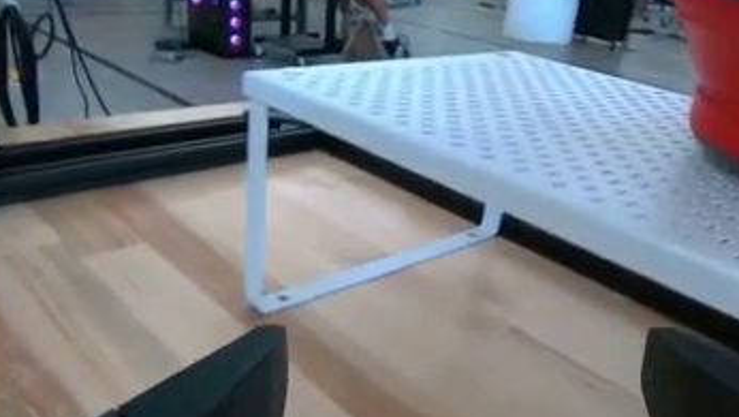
Prompt: Say the depth of the rack @ (616, 148). Answer in a sentence.
Response: The photo places the rack @ (616, 148) at a depth of 28.5 centimetres.

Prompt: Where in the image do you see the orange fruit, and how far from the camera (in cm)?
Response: No orange fruit in view, so I can't say.

Prompt: The point at (347, 353) — depth? Answer in a sentence.
Response: The camera's distance to the point at (347, 353) comes out to 37.0 centimetres.

